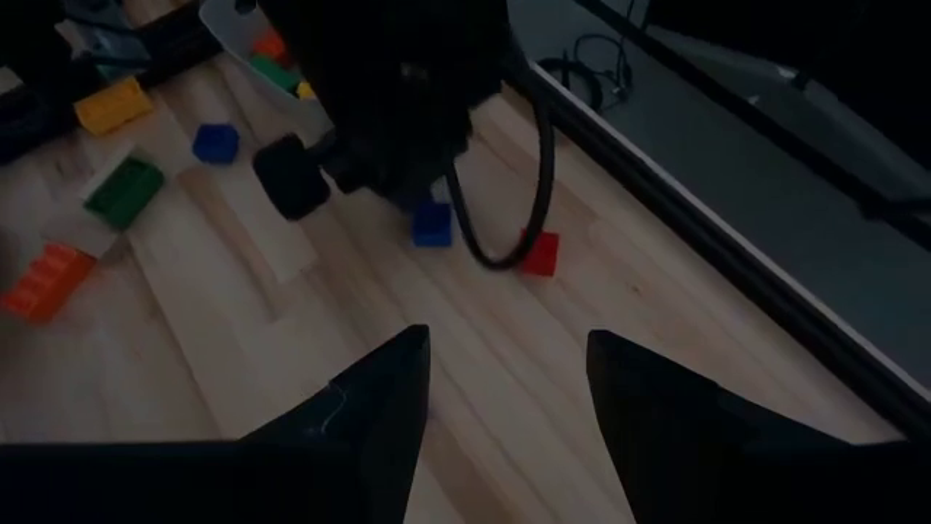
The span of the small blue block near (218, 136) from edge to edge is 39 millimetres.
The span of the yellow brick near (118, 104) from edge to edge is 38 millimetres.
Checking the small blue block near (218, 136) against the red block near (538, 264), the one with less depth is the red block.
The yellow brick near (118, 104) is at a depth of 483 millimetres.
